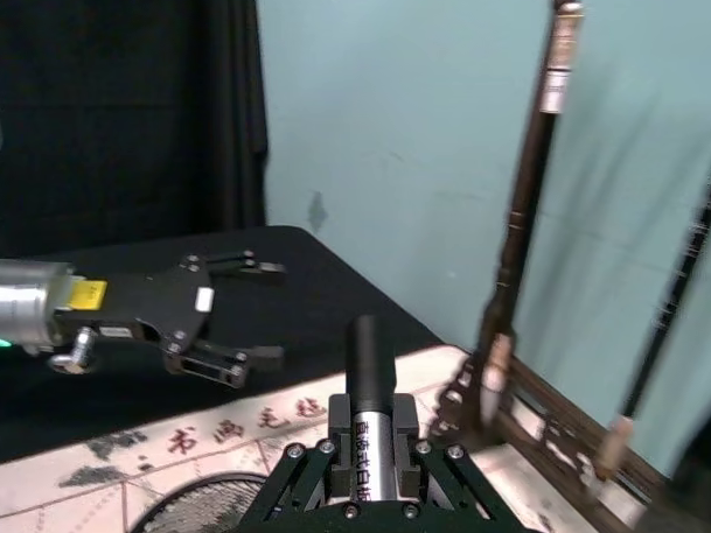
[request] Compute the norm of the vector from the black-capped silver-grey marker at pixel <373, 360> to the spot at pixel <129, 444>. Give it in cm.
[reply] 29.8 cm
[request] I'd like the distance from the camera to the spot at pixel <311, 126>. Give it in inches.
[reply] 30.4 in from the camera.
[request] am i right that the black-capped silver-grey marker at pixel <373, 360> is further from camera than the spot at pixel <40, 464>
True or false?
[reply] False.
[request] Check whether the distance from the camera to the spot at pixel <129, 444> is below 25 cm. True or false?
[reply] False.
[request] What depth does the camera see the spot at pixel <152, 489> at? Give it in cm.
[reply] About 33.5 cm from the camera.
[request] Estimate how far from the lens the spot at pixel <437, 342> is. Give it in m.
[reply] Maybe 0.531 m.
